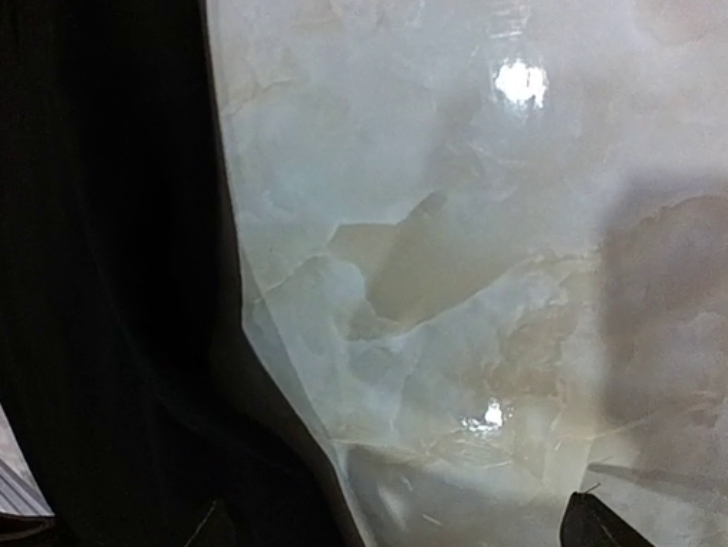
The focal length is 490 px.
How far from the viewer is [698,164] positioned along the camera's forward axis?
0.081m

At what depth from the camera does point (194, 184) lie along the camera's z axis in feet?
0.449

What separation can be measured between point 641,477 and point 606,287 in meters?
0.049

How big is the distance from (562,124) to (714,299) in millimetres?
49

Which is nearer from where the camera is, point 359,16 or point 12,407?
point 359,16

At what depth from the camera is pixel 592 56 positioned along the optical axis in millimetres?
87

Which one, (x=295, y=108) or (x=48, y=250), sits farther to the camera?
(x=48, y=250)

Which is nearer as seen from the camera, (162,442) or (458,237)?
(458,237)

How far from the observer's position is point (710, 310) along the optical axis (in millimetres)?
85

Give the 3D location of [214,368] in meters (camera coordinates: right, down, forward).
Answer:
(-0.049, 0.031, 0.153)

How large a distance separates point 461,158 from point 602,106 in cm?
3.3

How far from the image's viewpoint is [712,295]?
0.084 meters

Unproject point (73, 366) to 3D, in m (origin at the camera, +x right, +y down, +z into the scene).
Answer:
(-0.133, 0.042, 0.195)

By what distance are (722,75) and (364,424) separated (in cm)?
12.2

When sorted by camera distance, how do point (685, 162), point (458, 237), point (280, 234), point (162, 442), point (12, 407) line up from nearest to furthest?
1. point (685, 162)
2. point (458, 237)
3. point (280, 234)
4. point (162, 442)
5. point (12, 407)

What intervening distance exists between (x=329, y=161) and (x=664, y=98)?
0.079 metres

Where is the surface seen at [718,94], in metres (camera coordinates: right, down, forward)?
(0.071, -0.037, 0.076)

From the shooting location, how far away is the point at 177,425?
0.533 feet

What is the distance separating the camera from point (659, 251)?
0.088 meters

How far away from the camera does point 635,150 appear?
0.087m

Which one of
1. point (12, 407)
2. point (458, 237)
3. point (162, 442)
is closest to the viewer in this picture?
point (458, 237)

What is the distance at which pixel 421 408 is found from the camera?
0.397ft

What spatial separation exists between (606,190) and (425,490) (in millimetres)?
90
